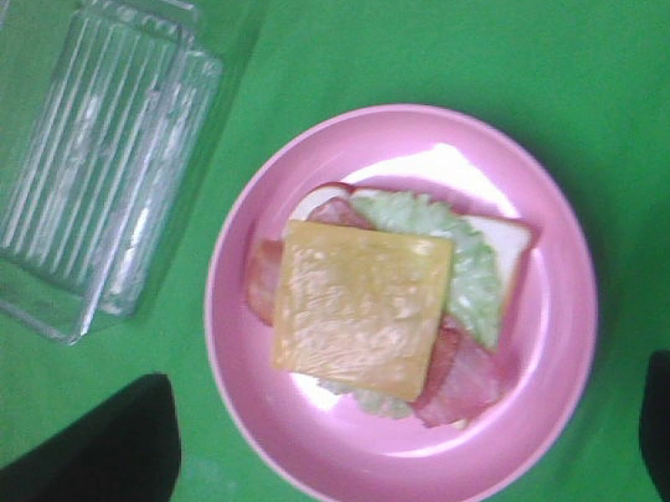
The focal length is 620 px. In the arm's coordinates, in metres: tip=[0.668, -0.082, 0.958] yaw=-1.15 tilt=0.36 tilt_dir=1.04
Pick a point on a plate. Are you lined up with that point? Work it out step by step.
Plate: pixel (365, 464)
Going straight down, the gripper lands at: (470, 283)
Gap right in the image ≈ -0.056 m
Gap up in the image ≈ -0.101 m
Image right, in the arm's axes = (cos(yaw), sin(yaw)) = (cos(-1.15), sin(-1.15)) = (0.408, -0.913)
Image up, in the arm's axes = (-sin(yaw), cos(yaw)) = (0.913, 0.408)
Move = gap right · image right + gap up · image up = -0.056 · (0.408, -0.913) + (-0.101) · (0.913, 0.408) = (-0.115, 0.010) m
Goal = tip + move = (0.668, -0.082) + (-0.115, 0.010) = (0.553, -0.072) m
Length of the move = √((-0.115)² + 0.010²) = 0.115 m
Lined up (within 0.02 m)? 0.115 ≥ 0.02, so no
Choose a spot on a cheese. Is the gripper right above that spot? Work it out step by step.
Cheese: pixel (362, 293)
Going straight down, the gripper lands at: (470, 283)
Gap right in the image ≈ -0.054 m
Gap up in the image ≈ -0.005 m
Image right, in the arm's axes = (cos(yaw), sin(yaw)) = (cos(-1.15), sin(-1.15)) = (0.408, -0.913)
Image up, in the arm's axes = (-sin(yaw), cos(yaw)) = (0.913, 0.408)
Move = gap right · image right + gap up · image up = -0.054 · (0.408, -0.913) + (-0.005) · (0.913, 0.408) = (-0.027, 0.047) m
Goal = tip + move = (0.668, -0.082) + (-0.027, 0.047) = (0.641, -0.035) m
Length of the move = √((-0.027)² + 0.047²) = 0.054 m
Lined up (within 0.02 m)? 0.054 ≥ 0.02, so no
